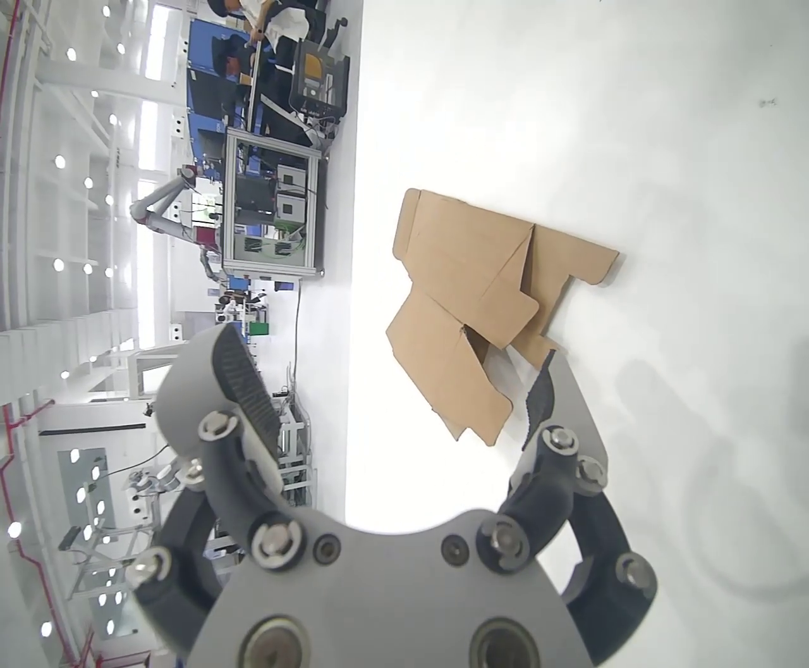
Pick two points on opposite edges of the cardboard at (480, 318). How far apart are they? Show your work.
Actual size ≈ 15.5 cm
Endpoints: (446, 425), (513, 217)
Size in pixels = sqrt((513 - 446)^2 + (425 - 217)^2) = 219 px
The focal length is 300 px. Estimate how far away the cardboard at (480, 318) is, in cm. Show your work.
Depth = focal length * actual size / size in pixels = 300 * 15.5 / 219 = 21.2 cm
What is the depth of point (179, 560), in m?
0.064
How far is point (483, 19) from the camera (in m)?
0.227
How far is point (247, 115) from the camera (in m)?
2.497
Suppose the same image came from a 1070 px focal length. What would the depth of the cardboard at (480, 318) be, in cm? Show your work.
Depth = focal length * actual size / size in pixels = 1070 * 15.5 / 219 = 75.7 cm
